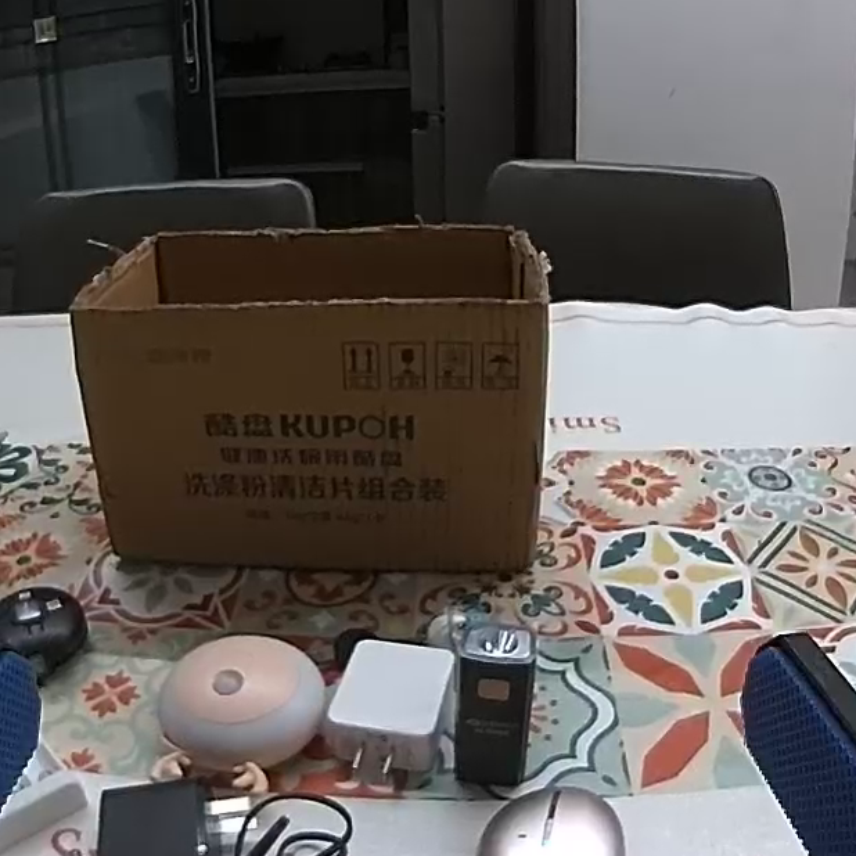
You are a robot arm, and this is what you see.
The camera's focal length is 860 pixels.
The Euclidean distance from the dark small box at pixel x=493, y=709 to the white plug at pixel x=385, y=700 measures 0.05 m.
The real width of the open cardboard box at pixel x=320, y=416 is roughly 0.23 m.
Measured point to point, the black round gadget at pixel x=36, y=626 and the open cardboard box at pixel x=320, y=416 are 0.17 m apart.
